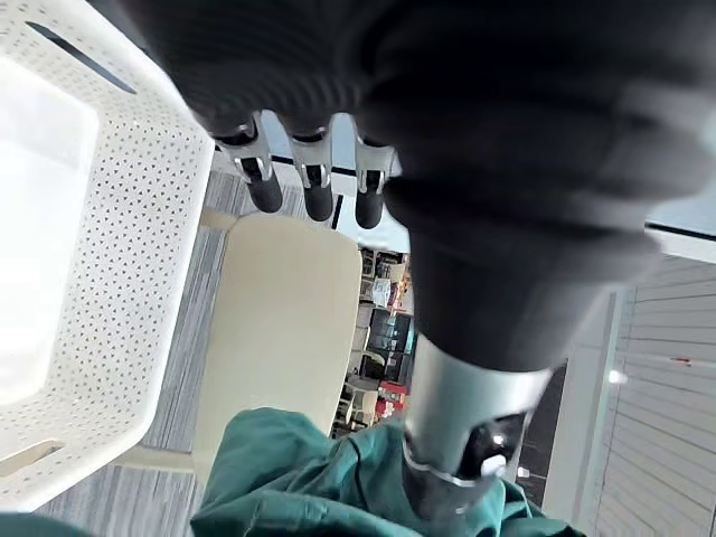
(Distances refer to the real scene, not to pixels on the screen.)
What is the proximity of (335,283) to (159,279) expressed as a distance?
20.9 centimetres

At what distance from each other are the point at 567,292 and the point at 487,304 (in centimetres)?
1.3

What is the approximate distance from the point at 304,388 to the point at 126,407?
206 mm

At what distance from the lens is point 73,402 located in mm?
389

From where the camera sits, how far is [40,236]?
35.4cm

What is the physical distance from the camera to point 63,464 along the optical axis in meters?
0.33

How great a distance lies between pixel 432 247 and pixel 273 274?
394 mm

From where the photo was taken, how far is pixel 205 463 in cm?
44.7

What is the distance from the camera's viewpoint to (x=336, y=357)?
47.6 cm

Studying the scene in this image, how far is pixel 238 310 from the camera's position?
1.449 ft

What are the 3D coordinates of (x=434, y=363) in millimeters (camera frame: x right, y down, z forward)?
(16, 20, 81)

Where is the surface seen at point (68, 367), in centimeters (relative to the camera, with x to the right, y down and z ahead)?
(-34.1, 10.0, 38.9)

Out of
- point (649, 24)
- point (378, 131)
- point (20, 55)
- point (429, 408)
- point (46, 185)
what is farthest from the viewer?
point (46, 185)

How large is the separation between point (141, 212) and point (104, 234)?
0.165 feet

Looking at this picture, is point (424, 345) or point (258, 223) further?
point (258, 223)

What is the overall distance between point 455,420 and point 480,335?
0.03m

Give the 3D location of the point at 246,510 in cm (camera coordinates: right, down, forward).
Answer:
(-5.7, 11.0, 16.2)

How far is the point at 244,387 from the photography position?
454 millimetres

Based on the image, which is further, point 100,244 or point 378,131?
point 100,244

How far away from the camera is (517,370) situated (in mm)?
71

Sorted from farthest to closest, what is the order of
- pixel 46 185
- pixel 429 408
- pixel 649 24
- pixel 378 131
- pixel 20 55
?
pixel 46 185 → pixel 20 55 → pixel 429 408 → pixel 378 131 → pixel 649 24

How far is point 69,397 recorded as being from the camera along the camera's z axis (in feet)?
1.27
